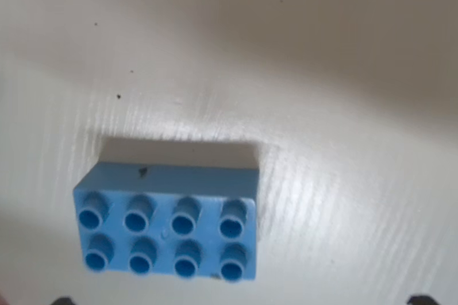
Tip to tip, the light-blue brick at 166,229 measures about 2.4 inches.
